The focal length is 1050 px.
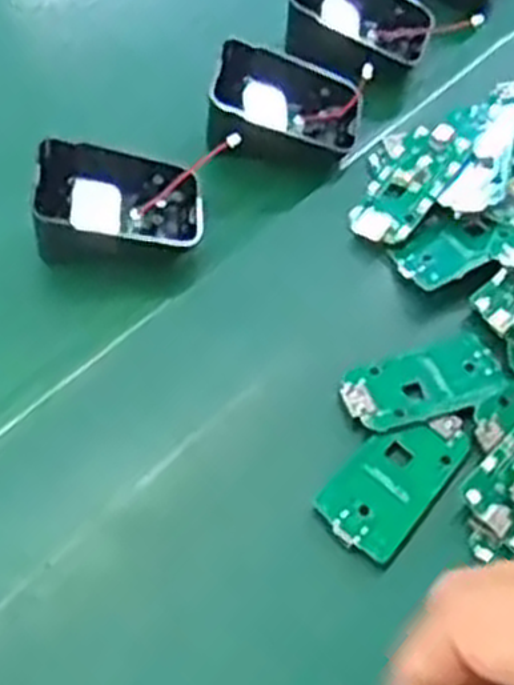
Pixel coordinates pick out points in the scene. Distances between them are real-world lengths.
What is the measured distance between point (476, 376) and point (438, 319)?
0.094 ft

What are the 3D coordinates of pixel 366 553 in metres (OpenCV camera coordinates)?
(0.038, 0.072, 0.376)

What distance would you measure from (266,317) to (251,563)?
0.336 ft

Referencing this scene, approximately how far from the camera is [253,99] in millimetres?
460

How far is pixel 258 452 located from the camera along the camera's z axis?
39.3 centimetres

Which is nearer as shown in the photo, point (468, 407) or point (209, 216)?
point (468, 407)

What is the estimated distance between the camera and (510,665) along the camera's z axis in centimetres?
24.7

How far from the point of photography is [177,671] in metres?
0.358

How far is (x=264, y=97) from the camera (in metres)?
0.464

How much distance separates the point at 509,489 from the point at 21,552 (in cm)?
17.1

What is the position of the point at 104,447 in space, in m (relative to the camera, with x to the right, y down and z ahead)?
(-0.055, 0.037, 0.388)

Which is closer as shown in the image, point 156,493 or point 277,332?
point 156,493

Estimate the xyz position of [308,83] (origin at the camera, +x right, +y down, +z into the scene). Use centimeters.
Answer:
(2.3, -11.8, 47.0)

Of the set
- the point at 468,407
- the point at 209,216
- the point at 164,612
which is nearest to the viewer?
the point at 164,612

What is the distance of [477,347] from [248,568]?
0.126 metres

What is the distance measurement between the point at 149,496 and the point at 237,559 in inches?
1.48

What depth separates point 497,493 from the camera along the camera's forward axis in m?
0.384

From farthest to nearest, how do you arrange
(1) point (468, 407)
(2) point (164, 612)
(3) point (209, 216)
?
(3) point (209, 216)
(1) point (468, 407)
(2) point (164, 612)

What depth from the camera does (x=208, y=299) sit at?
43.3 cm

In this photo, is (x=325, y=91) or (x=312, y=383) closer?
(x=312, y=383)

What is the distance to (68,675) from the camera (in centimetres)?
35.5

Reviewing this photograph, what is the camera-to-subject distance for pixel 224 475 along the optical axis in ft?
1.269

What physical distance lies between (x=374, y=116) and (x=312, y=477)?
0.196 meters
